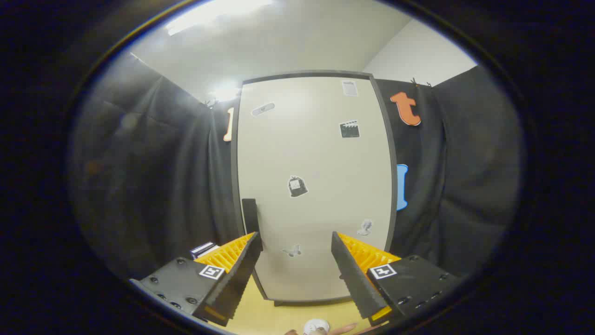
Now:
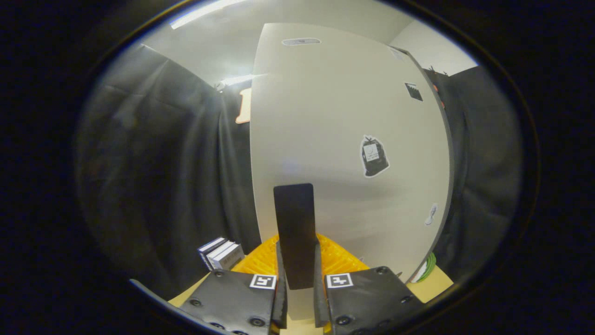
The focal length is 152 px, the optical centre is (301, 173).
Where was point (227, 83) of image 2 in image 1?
[216, 99]
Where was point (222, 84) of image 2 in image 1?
[212, 100]
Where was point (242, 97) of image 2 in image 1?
[229, 116]
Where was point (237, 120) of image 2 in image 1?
[224, 138]
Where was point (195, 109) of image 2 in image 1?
[187, 126]
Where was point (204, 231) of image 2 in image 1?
[195, 236]
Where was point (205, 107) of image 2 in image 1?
[196, 123]
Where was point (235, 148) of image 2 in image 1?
[223, 163]
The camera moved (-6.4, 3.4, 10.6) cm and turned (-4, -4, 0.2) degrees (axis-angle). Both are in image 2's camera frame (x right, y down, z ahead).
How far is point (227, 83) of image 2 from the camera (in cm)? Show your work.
Match in image 1: (216, 99)
Lens distortion: too large to triangulate
Estimated depth ≈ 89.2 cm
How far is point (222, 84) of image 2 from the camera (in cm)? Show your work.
Match in image 1: (212, 100)
Lens distortion: too large to triangulate
Estimated depth ≈ 85.9 cm
